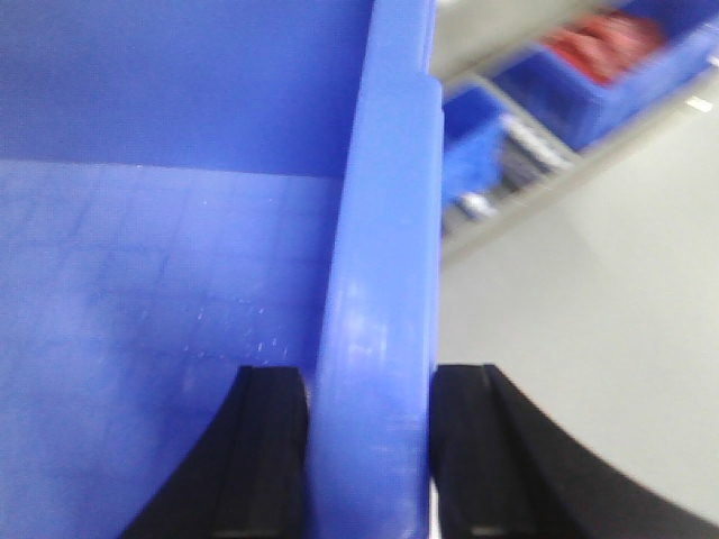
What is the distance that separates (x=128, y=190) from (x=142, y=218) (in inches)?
0.79

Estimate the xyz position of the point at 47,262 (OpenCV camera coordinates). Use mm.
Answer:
(-171, 6, 311)

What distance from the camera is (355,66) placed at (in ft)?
0.848

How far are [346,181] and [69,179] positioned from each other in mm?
259

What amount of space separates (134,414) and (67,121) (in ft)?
0.519

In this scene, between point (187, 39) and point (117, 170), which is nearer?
point (187, 39)

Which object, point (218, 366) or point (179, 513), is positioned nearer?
point (179, 513)

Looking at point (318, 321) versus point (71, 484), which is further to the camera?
point (318, 321)

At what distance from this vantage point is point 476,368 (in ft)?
0.354

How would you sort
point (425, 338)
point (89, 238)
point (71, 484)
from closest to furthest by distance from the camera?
point (425, 338) → point (71, 484) → point (89, 238)

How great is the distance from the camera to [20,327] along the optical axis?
296mm

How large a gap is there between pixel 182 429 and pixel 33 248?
0.464 ft

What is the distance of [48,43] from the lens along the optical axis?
281 millimetres

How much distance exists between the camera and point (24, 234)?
1.087 ft

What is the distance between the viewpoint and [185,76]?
266mm

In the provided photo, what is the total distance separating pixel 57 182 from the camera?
0.324 m

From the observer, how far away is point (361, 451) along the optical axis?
97 millimetres

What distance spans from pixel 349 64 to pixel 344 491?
205 mm

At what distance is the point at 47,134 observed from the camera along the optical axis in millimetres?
300

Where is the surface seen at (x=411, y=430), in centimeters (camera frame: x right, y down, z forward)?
(1.0, 3.2, 10.0)

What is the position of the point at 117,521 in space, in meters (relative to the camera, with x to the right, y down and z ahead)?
(-0.111, 0.126, 0.261)

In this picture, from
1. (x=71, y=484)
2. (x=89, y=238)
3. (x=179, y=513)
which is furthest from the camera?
(x=89, y=238)
